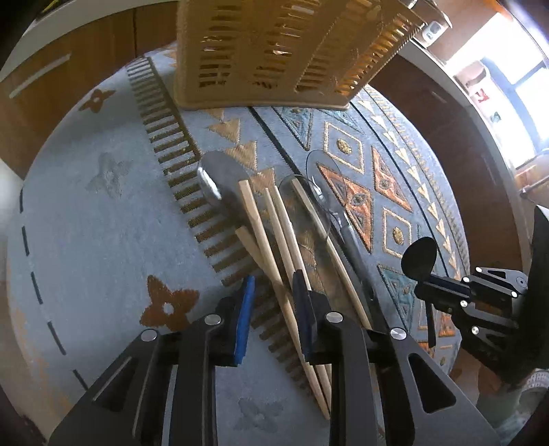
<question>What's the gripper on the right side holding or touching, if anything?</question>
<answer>A dark, spoon-like utensil</answer>
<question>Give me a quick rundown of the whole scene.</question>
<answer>A grey-blue patterned cloth covers a rounded surface, with several chopsticks and spoons lying in a loose pile on it. A tan slotted basket sits behind them, and black gripper parts come in from the bottom and right edges. There is wood panelling in the background and bright light at the upper right.</answer>
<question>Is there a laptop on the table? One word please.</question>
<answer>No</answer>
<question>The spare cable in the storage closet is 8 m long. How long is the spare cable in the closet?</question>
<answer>The spare cable is 8 m long.</answer>
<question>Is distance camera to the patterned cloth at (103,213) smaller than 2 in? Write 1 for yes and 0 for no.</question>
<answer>0</answer>
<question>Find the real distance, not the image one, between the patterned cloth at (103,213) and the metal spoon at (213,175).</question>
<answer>~3.2 in</answer>
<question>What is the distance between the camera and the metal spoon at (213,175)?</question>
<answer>~5.3 in</answer>
